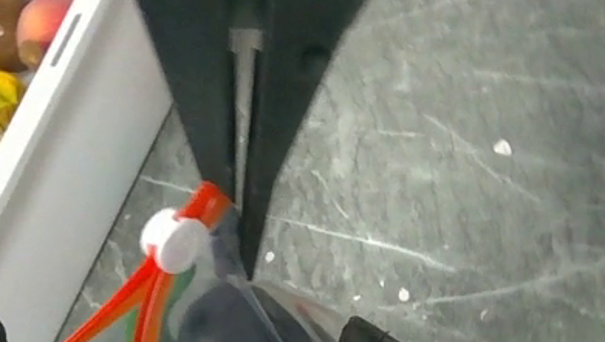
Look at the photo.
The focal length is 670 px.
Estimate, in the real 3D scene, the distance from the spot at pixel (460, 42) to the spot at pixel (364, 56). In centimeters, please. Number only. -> 6.4
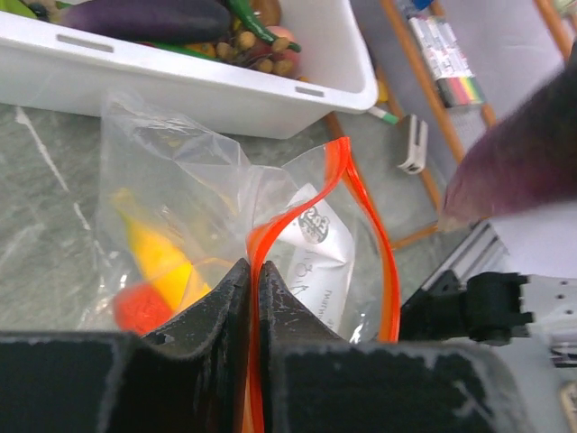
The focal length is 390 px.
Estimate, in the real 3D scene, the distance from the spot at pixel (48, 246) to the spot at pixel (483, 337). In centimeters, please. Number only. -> 51.1
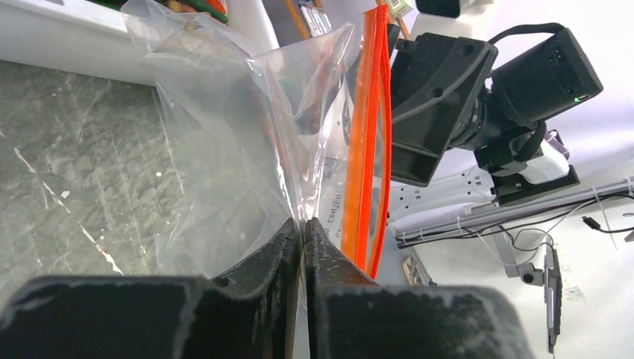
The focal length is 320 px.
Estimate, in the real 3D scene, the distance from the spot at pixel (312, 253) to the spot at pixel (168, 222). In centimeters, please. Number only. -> 38.8
